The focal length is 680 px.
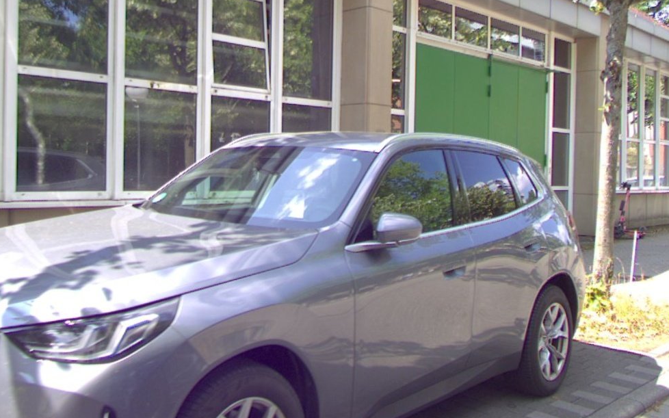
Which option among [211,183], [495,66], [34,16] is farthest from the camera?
[495,66]

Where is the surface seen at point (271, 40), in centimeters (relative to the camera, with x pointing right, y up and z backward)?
(-80, 202, -841)

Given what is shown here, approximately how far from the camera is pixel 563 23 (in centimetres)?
1413

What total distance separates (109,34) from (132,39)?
1.63ft

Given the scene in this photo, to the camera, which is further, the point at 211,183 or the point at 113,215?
the point at 211,183

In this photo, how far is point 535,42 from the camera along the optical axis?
1604 centimetres

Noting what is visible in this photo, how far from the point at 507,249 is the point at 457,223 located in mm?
465

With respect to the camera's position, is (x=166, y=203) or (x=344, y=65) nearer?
(x=166, y=203)

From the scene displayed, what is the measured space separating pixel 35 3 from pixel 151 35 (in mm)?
1570

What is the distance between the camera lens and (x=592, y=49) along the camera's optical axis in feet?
49.0

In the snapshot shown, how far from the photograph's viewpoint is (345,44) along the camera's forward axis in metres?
9.28

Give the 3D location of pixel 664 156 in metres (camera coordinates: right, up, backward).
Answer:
(8.34, 1.36, -19.18)

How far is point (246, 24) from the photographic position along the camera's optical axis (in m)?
8.54

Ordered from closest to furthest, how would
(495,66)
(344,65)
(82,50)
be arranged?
1. (82,50)
2. (344,65)
3. (495,66)

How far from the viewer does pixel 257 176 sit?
373 centimetres

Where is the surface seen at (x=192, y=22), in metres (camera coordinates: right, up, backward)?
(-1.60, 2.03, -7.46)

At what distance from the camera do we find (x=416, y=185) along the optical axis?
430cm

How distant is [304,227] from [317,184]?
5.17ft

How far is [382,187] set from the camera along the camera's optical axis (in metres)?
3.41

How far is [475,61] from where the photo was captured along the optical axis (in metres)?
12.1

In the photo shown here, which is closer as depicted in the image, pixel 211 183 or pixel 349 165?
pixel 349 165

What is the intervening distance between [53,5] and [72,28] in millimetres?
297

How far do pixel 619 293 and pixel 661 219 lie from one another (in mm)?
11314
